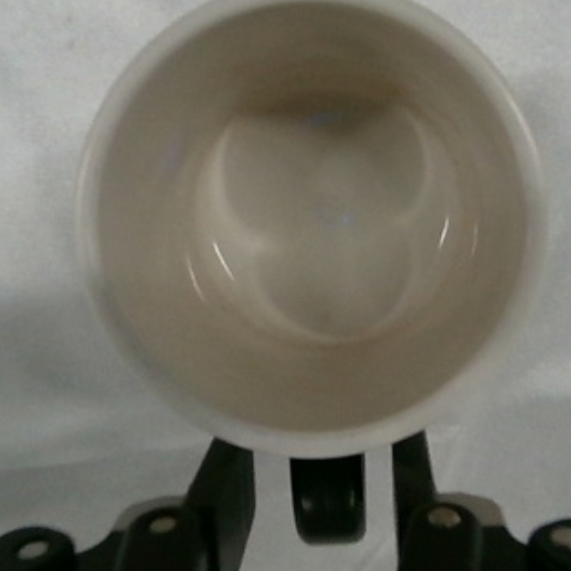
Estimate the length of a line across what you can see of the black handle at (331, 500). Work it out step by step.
Physical size ≈ 1.6 cm
Endpoints: (292, 503), (363, 498)
Apparent size = √((363 − 292)² + (503 − 498)²) = 71 px
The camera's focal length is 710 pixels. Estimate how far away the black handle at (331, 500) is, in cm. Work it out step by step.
Distance = focal length × physical size / apparent size = 710 × 1.6 / 71 = 16.0 cm
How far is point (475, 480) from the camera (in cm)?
22.4
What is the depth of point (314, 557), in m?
0.22
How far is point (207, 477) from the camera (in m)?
0.13
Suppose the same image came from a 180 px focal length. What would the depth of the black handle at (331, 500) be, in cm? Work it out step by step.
Distance = focal length × physical size / apparent size = 180 × 1.6 / 71 = 4.1 cm
